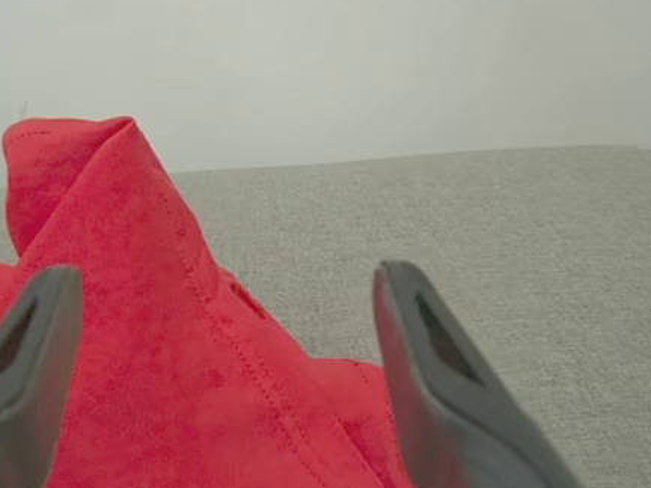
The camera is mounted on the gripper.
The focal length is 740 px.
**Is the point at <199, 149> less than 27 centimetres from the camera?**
No

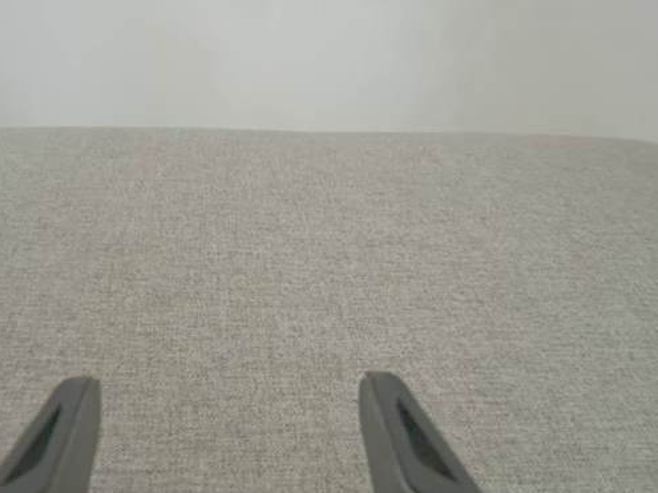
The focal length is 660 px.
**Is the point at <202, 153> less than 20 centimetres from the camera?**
No

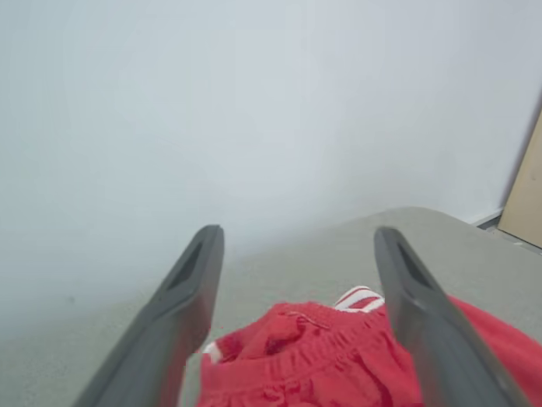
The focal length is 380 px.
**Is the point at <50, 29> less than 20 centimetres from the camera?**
No

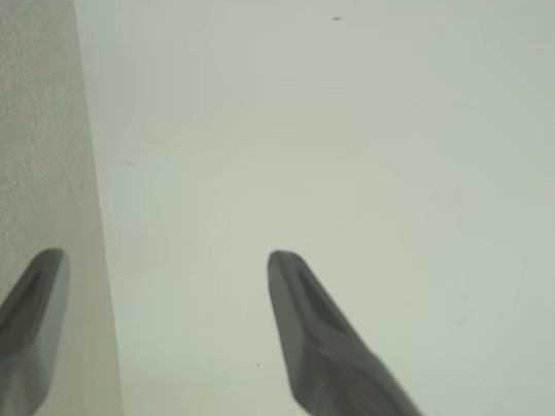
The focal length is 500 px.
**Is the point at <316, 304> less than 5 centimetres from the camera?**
No

